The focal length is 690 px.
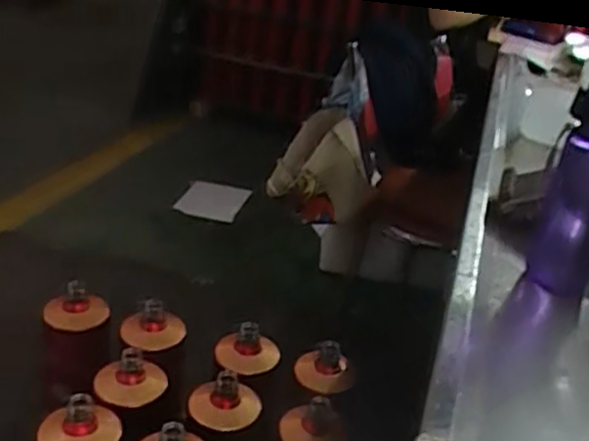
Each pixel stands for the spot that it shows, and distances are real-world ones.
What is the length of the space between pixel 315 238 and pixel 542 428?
4.311 feet

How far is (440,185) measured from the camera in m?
1.534

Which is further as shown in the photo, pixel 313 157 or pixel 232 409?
pixel 313 157

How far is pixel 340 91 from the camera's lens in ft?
5.214

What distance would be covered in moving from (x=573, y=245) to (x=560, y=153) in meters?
0.101

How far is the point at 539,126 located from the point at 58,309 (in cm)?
94.1

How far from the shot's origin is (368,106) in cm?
157.0

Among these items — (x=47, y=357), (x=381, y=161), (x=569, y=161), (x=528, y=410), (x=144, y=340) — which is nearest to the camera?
(x=528, y=410)

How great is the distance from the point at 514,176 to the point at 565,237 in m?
0.286

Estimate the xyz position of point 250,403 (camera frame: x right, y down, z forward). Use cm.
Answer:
(-5.0, 21.0, 79.4)

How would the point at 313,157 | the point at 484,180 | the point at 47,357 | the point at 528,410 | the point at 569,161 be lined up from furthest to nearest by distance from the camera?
the point at 313,157 > the point at 484,180 > the point at 47,357 > the point at 569,161 > the point at 528,410

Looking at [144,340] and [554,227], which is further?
[144,340]

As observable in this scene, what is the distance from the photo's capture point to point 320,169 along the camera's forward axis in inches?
60.95

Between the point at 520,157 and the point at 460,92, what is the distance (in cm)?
63.1

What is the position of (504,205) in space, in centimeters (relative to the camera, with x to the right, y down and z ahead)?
(29.0, -2.1, 95.1)

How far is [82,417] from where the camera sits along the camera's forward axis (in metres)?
0.702

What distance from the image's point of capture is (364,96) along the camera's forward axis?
61.30 inches

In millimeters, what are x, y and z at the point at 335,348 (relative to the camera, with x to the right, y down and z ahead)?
(51, 158, 851)

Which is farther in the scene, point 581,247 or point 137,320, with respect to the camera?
point 137,320

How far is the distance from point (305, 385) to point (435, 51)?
1.131 m

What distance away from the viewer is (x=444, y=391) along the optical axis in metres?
0.561

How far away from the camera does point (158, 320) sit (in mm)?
873

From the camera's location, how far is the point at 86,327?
2.956ft
